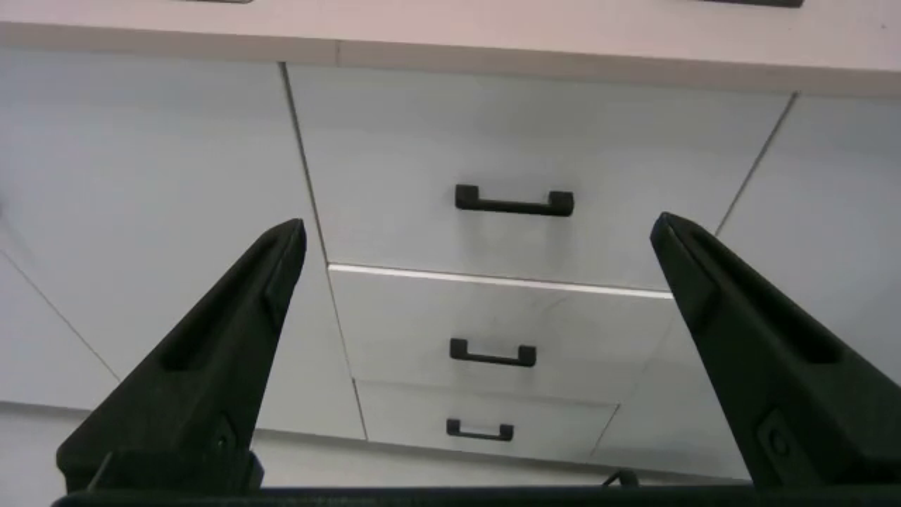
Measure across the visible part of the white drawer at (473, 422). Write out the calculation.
True size ≈ 36.0 cm
Edge pixels: (362, 411), (600, 435)
Apparent size = √((600 - 362)² + (435 - 411)²) = 239 px
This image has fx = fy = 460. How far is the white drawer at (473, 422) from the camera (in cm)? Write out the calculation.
Distance from the camera = focal length × true size / apparent size = 460 × 36.0 / 239 = 69.3 cm
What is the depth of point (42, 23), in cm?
33.0
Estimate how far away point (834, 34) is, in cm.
35.0
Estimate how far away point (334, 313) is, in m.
0.547
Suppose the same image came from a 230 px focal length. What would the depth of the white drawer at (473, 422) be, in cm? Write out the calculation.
Distance from the camera = focal length × true size / apparent size = 230 × 36.0 / 239 = 34.6 cm
